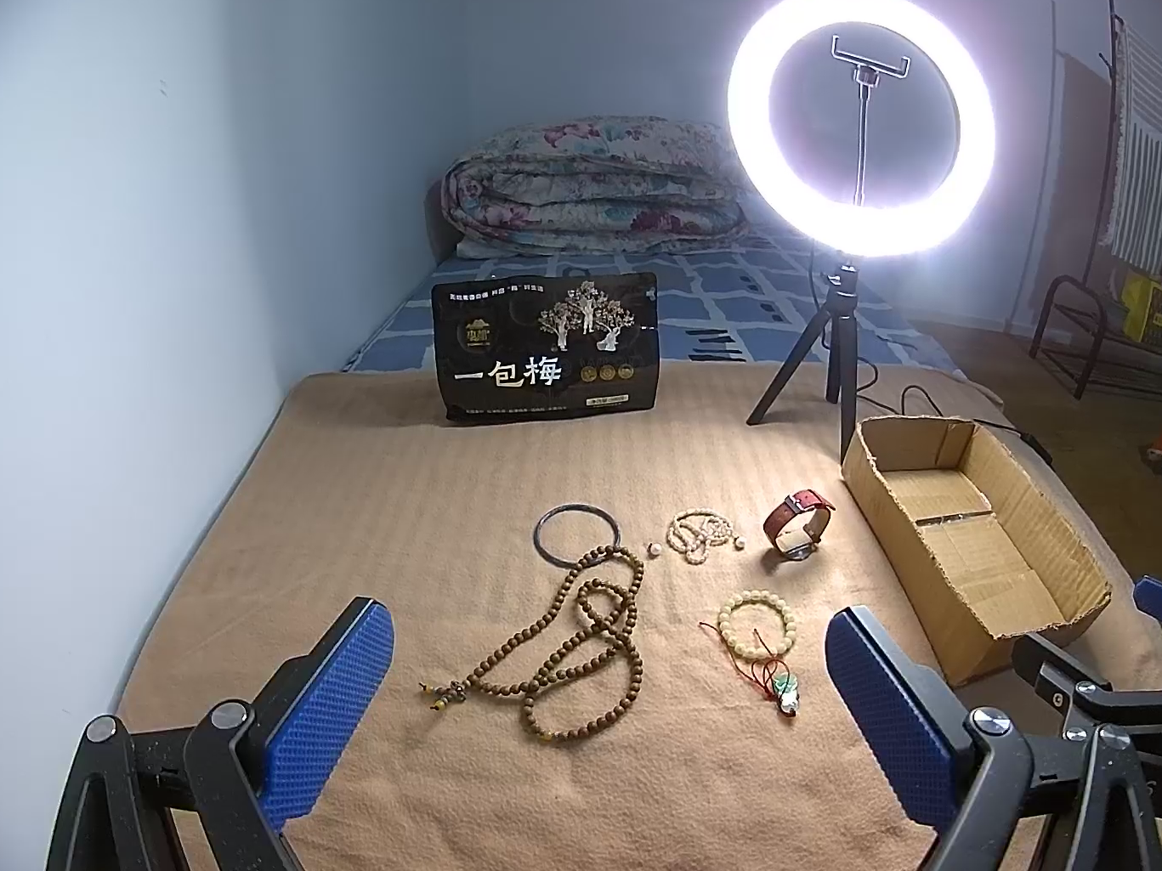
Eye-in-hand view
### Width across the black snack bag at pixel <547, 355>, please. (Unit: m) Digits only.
0.153

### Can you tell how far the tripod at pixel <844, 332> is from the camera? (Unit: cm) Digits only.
47.4

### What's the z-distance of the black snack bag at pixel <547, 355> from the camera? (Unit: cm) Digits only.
54.0

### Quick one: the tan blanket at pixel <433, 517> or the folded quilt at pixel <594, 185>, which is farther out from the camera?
folded quilt

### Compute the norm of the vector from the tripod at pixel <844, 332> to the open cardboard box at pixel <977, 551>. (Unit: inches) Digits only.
9.8

